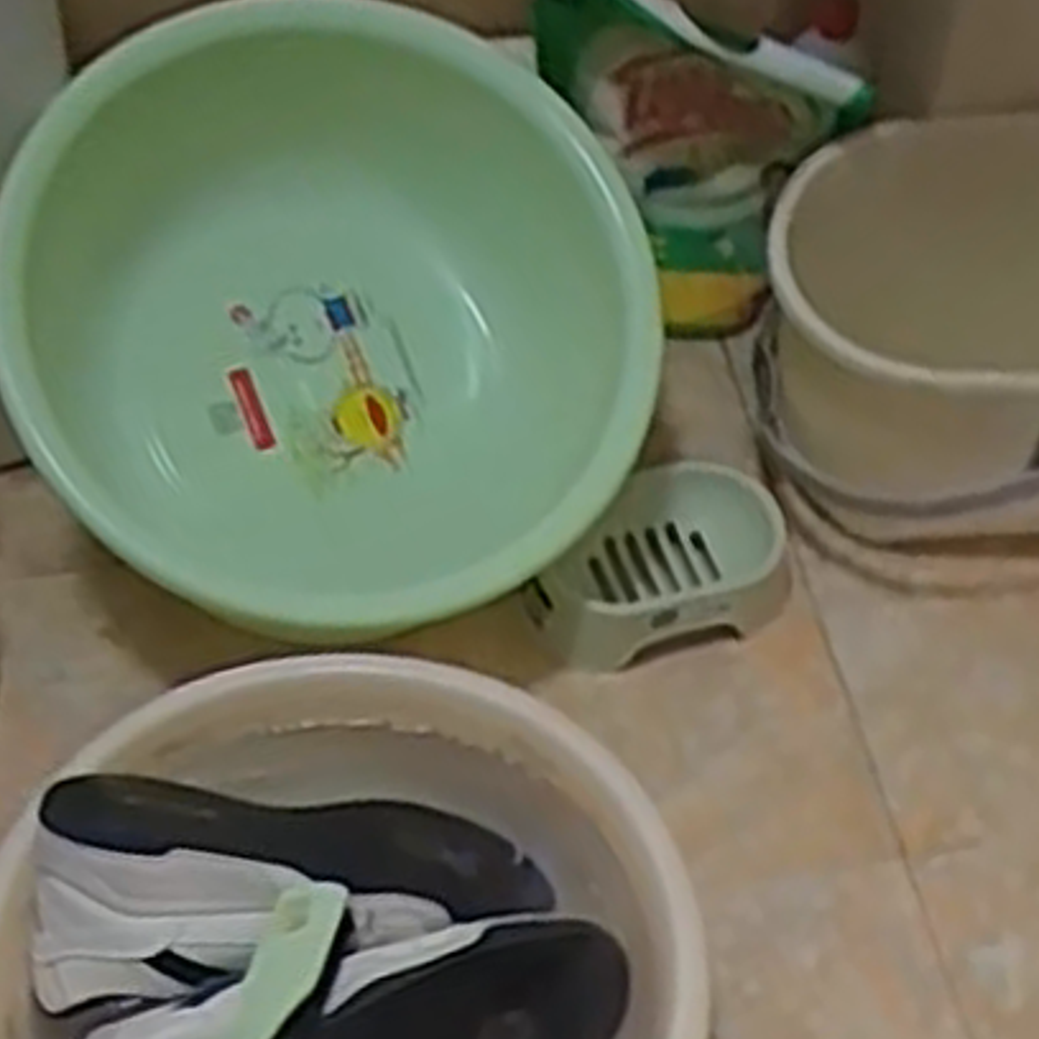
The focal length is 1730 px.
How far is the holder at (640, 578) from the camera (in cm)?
108.7
